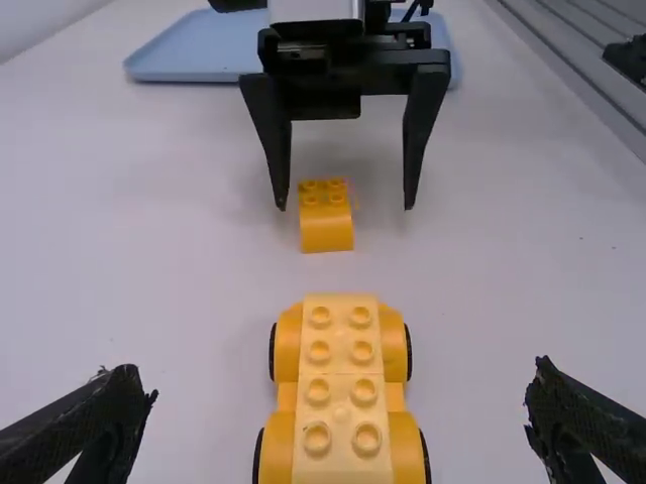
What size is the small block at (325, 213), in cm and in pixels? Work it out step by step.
Real span ≈ 4.8 cm
Edge pixels: (324, 180), (328, 251)
Apparent span = √((328 − 324)² + (251 − 180)²) = 71 px
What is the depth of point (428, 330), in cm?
20.6
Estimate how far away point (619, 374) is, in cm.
18.7
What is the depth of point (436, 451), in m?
0.163
